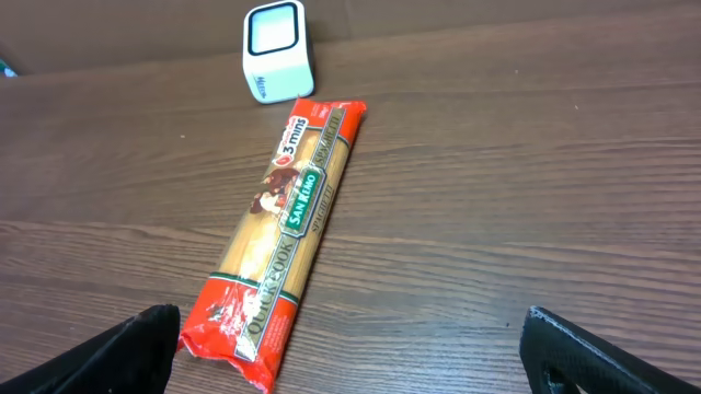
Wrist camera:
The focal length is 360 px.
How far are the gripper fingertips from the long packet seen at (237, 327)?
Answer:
0.198 meters, roughly.
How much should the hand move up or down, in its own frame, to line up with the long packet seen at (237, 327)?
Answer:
It's 0.128 meters down in the gripper's frame.
